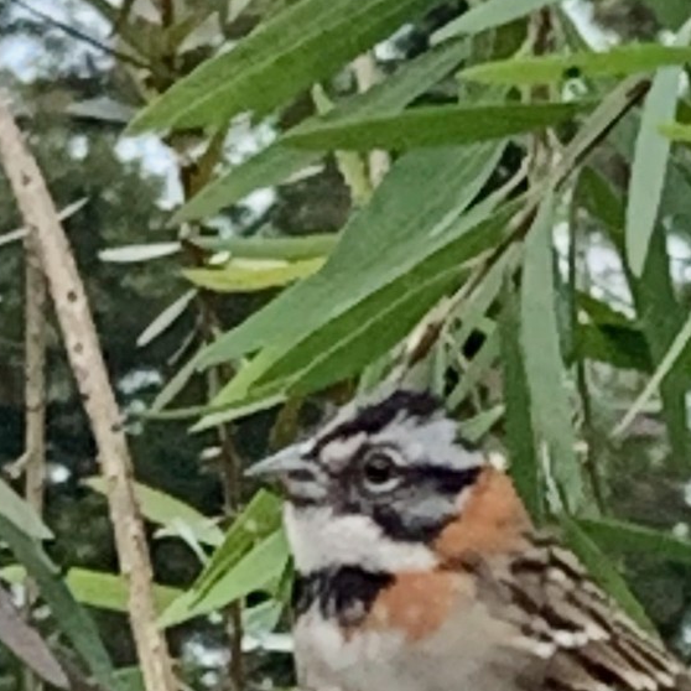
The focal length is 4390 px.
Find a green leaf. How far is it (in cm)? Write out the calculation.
Pixel: (549, 362)
Edge pixels: (545, 198), (566, 507)
Size in the image = sqrt((566 - 545)**2 + (507 - 198)**2) = 310 px
True size ~ 4.6 cm
Distance = focal length * true size / size in the image = 4390 * 4.6 / 310 = 65.1 cm
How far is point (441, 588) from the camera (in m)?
0.71
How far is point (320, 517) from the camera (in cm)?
71.6
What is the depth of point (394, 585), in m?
0.71
